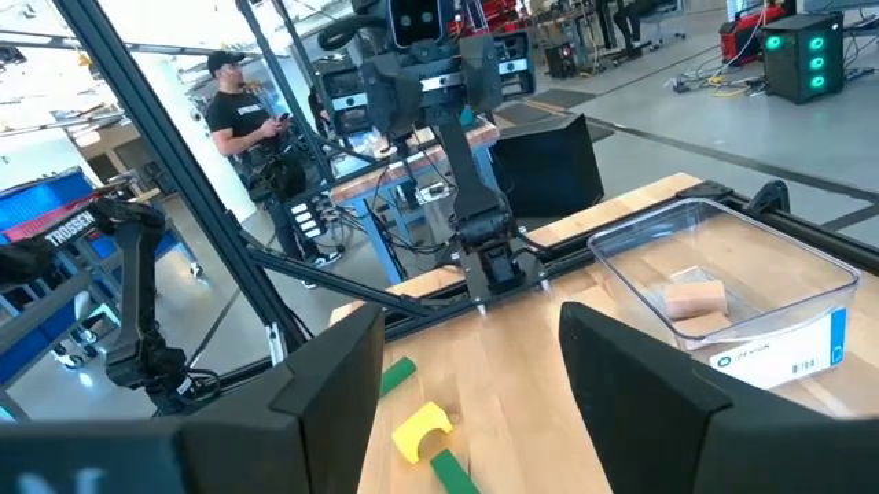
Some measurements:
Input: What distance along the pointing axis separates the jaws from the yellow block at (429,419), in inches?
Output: 11.9 in.
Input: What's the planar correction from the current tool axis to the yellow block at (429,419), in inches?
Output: Left: 0.8 in, down: 12.1 in.
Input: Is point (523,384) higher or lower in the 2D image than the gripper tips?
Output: Lower.
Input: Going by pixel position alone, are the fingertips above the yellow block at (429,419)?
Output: Yes.
